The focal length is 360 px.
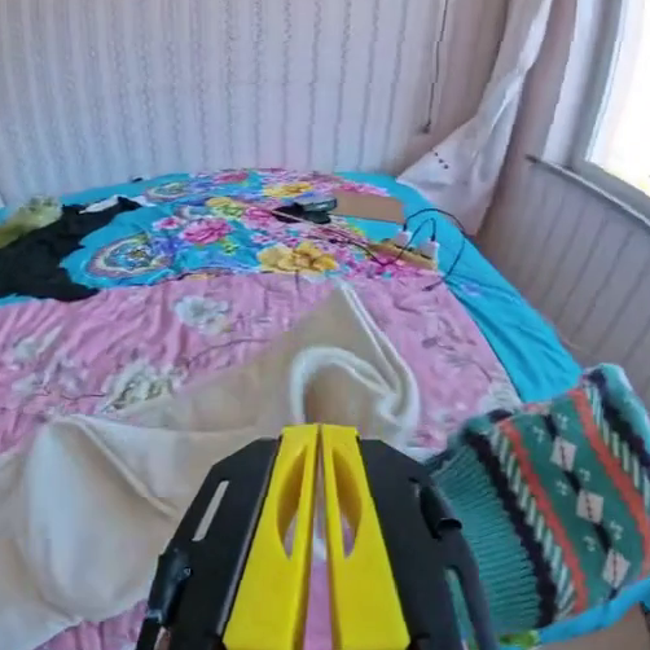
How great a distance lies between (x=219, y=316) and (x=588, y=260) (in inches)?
52.41

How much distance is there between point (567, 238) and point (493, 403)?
110.2 centimetres

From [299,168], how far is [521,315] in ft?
4.178

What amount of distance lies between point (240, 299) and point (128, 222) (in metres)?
0.666

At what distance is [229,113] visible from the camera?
1.509m

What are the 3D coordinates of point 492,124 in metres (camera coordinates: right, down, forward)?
(0.739, -0.943, 1.476)

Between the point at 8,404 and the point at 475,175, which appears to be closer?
the point at 8,404

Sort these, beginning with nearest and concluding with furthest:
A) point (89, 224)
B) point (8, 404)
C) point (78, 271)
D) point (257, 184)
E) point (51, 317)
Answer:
point (8, 404) → point (51, 317) → point (78, 271) → point (89, 224) → point (257, 184)

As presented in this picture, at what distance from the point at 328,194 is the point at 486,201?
2.763 ft

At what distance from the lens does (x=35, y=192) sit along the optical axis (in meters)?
1.448

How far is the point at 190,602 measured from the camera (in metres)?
0.052

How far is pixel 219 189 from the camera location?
54.40 inches

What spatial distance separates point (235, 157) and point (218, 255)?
3.042 ft

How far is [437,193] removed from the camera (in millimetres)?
1669

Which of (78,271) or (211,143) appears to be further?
(211,143)

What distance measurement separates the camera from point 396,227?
3.964 feet

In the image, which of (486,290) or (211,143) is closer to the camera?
(486,290)

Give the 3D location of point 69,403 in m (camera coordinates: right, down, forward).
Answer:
(-0.435, 0.108, 0.517)

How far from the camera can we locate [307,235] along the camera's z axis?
3.536 ft

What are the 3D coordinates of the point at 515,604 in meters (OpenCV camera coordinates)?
(0.187, 0.245, 0.243)

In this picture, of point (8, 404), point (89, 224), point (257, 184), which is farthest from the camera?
point (257, 184)

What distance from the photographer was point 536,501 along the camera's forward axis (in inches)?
12.33

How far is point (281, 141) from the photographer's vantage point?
5.343 ft
